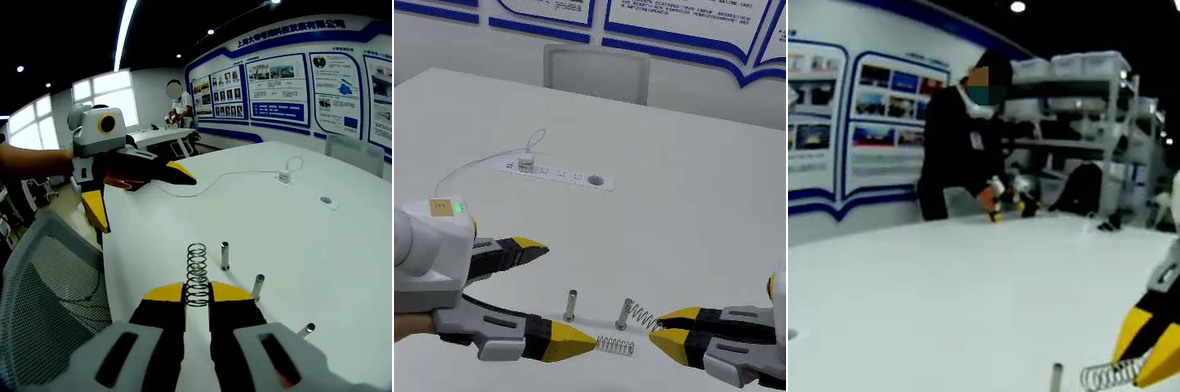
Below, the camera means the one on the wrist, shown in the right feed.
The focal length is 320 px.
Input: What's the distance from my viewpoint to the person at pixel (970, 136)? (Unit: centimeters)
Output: Roughly 160.6 centimeters from the viewpoint.
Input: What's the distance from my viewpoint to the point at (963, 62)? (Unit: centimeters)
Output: Roughly 290.4 centimeters from the viewpoint.
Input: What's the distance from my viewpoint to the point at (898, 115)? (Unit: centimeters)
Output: Roughly 247.3 centimeters from the viewpoint.
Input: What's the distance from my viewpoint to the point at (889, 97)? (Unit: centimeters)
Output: Roughly 238.4 centimeters from the viewpoint.
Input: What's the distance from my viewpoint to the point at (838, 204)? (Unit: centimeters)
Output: Roughly 216.6 centimeters from the viewpoint.
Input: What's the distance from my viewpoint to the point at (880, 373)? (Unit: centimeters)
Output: Roughly 34.8 centimeters from the viewpoint.
